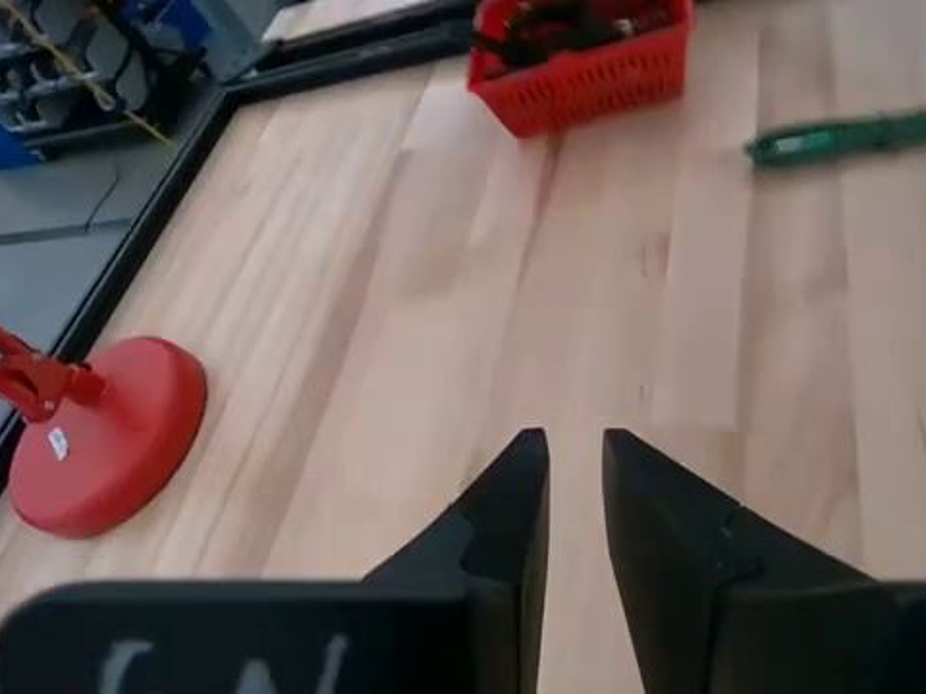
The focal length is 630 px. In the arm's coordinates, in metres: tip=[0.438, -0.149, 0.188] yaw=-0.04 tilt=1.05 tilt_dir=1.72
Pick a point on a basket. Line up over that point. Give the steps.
Basket: pixel (614, 78)
Spot straight below the gripper: (689, 677)
Gap right in the image ≈ 0.014 m (measured in the arm's xy plane; from this camera angle, the point appears left of the landing spot)
Gap up in the image ≈ 0.347 m
Image right, in the arm's axes = (cos(yaw), sin(yaw)) = (cos(-0.04), sin(-0.04)) = (0.999, -0.040)
Image up, in the arm's axes = (-sin(yaw), cos(yaw)) = (0.040, 0.999)
Move = gap right × image right + gap up × image up = 0.014 × (0.999, -0.040) + 0.347 × (0.040, 0.999) = (0.028, 0.346) m
New position = tip + move = (0.438, -0.149) + (0.028, 0.346) = (0.466, 0.197) m
Distance to move = √(0.028² + 0.346²) = 0.347 m
Lined up already (within 0.02 m)? 0.347 ≥ 0.02, so no
